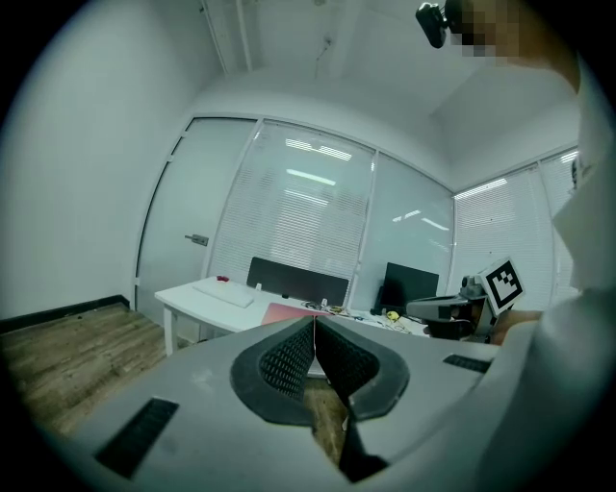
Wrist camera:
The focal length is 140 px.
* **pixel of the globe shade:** not found
* **depth of pixel <212, 332>:** 1.00 meters
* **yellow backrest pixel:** yellow backrest not found
